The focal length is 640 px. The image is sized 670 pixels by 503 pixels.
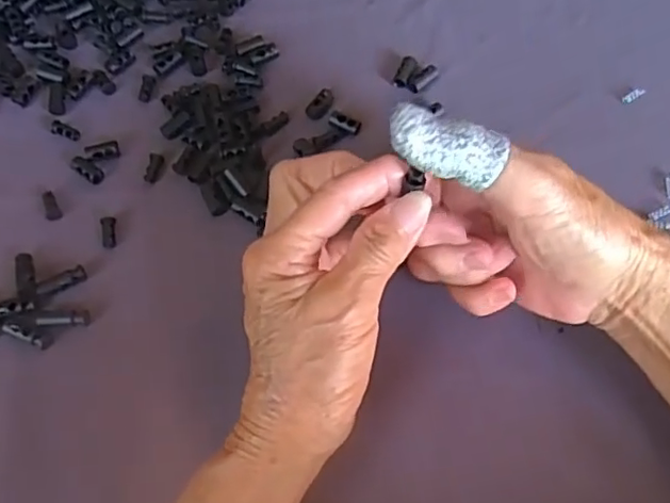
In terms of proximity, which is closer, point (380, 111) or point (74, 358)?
point (74, 358)

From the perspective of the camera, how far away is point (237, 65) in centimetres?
38.6

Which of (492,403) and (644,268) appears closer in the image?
(644,268)

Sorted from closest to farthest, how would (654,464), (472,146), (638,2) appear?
(472,146), (654,464), (638,2)

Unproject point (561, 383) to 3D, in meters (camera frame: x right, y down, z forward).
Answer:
(0.109, 0.063, 0.306)

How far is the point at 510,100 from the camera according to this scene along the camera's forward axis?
370 millimetres

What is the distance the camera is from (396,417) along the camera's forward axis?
305mm

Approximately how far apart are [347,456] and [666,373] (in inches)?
5.66

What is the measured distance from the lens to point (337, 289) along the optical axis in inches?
9.82

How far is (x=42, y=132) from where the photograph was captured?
14.75 inches

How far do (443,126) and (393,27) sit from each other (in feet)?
0.609

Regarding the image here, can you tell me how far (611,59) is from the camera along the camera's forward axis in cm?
38.6

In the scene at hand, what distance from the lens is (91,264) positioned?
34.0 centimetres

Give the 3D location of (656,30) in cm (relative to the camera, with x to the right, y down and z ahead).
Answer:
(19.8, -13.6, 39.2)

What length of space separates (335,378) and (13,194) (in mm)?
227

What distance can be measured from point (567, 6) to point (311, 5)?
0.531ft

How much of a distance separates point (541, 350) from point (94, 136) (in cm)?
27.5

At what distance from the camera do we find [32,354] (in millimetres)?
321

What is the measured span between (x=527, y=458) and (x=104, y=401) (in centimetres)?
20.8

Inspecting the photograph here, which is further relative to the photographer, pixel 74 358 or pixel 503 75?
pixel 503 75

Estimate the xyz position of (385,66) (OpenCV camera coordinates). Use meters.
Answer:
(0.030, -0.112, 0.385)

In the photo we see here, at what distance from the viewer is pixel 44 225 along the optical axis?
35.1 centimetres

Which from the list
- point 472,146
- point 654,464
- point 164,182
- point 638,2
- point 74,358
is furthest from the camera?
point 638,2
